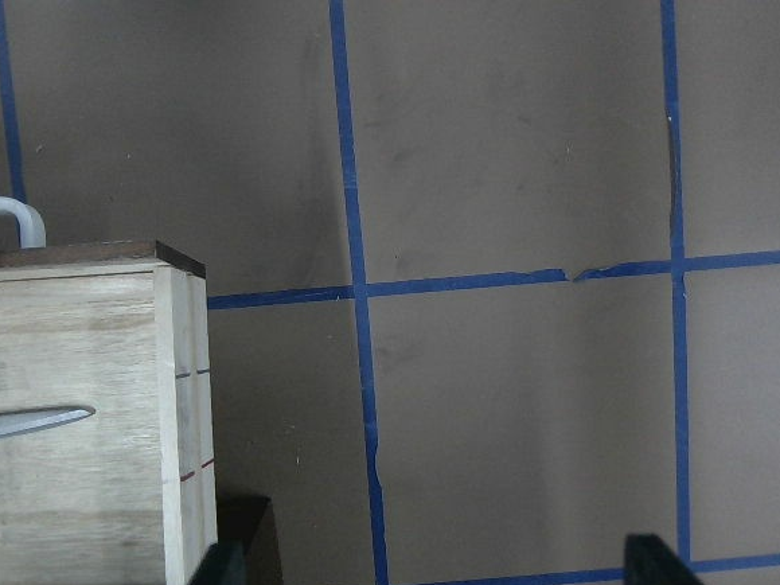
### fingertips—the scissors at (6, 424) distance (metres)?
0.30

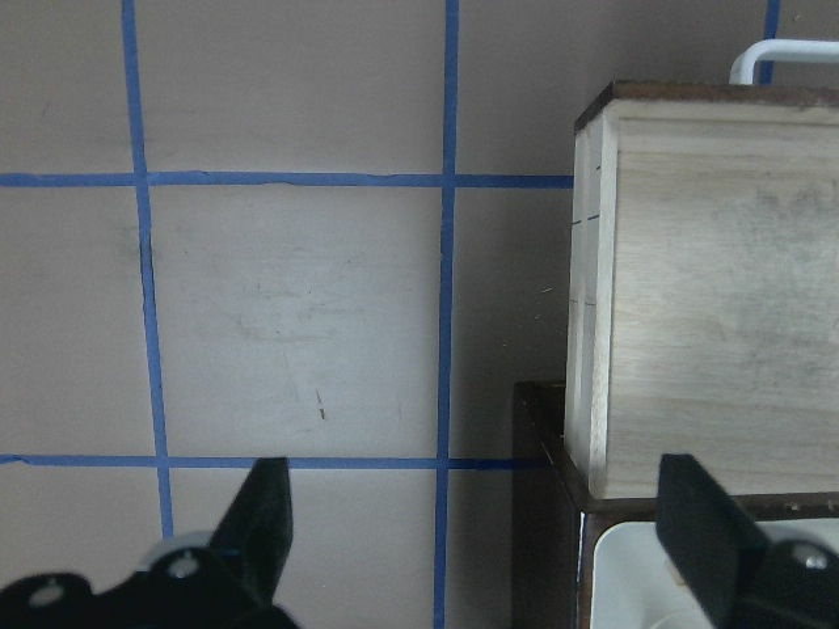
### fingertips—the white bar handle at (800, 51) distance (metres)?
0.32

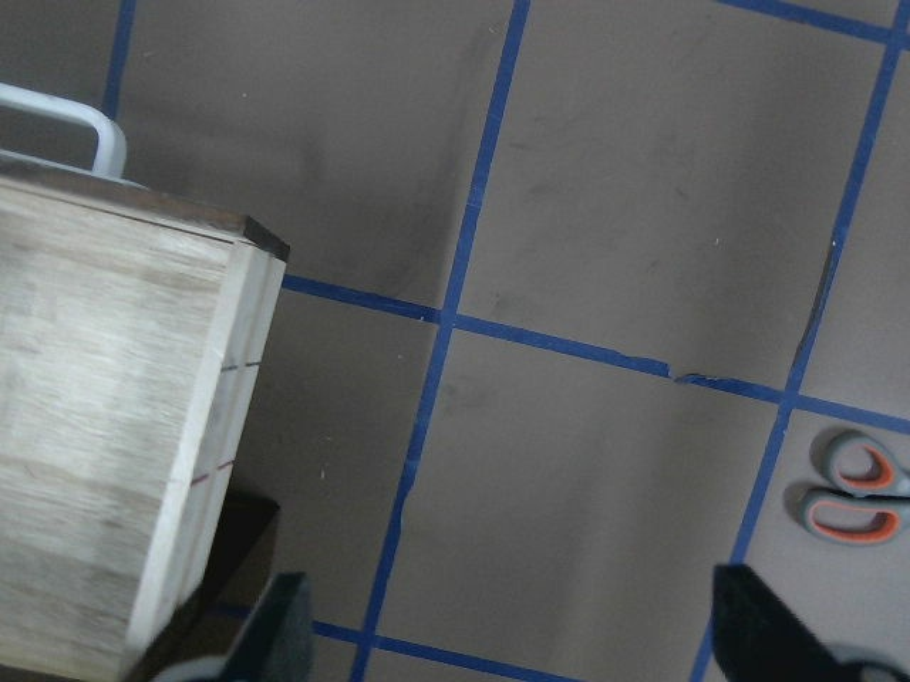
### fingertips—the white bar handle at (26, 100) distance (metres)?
0.30

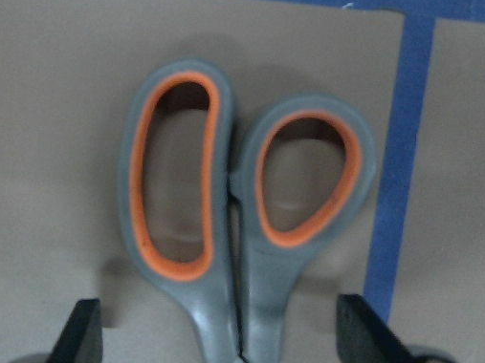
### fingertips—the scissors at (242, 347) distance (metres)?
0.02

